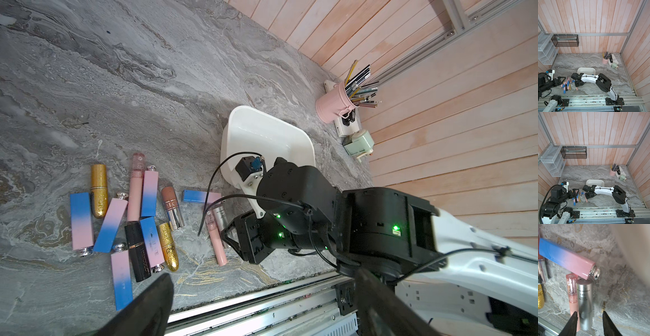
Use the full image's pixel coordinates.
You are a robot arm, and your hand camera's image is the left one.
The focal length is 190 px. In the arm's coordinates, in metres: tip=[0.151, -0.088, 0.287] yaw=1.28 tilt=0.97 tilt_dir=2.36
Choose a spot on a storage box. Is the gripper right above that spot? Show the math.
Storage box: at (267, 136)
Going straight down, the gripper lands at: (172, 255)
Offset right in the picture ≈ 0.187 m
Offset up in the picture ≈ 0.257 m
Picture right, in the arm's axes = (cos(yaw), sin(yaw)) = (cos(1.28), sin(1.28)) = (0.287, 0.958)
Picture up, in the arm's axes = (-sin(yaw), cos(yaw)) = (-0.958, 0.287)
Move = offset right · picture right + offset up · picture up = 0.187 · (0.287, 0.958) + 0.257 · (-0.958, 0.287) = (-0.193, 0.253) m
Target = tip + move = (0.151, -0.088) + (-0.193, 0.253) = (-0.042, 0.165) m
Length of the move = √((-0.193)² + 0.253²) = 0.318 m
Lined up (within 0.02 m)? 0.318 ≥ 0.02, so no
